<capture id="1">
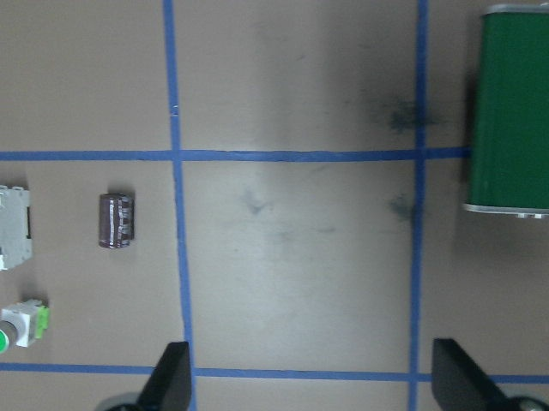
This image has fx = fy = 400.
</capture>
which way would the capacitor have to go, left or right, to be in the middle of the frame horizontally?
Right.
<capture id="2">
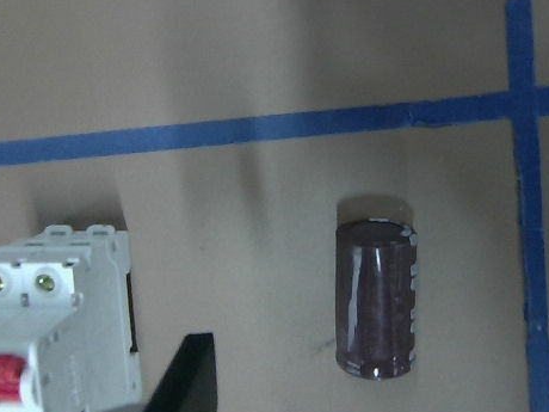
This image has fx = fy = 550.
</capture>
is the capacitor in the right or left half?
Right.
